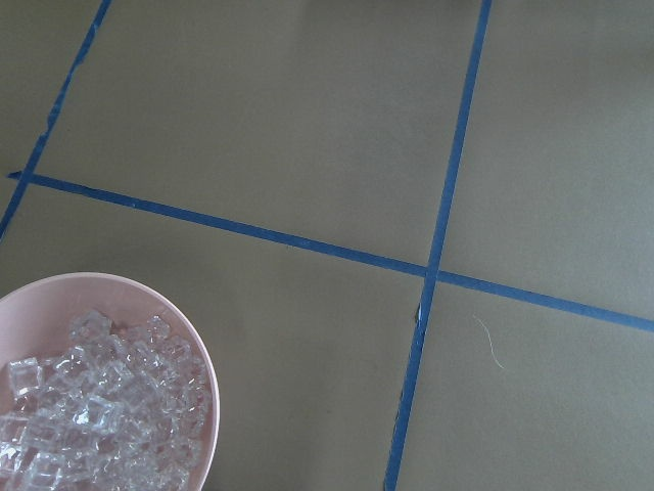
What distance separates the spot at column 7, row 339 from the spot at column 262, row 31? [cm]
37.4 cm
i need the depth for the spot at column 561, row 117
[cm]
47.4 cm
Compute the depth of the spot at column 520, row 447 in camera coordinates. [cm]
39.4 cm
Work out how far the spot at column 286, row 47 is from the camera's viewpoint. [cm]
49.7 cm
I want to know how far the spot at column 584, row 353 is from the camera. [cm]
41.3 cm
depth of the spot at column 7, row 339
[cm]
35.6 cm
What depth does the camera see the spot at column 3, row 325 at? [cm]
34.5 cm
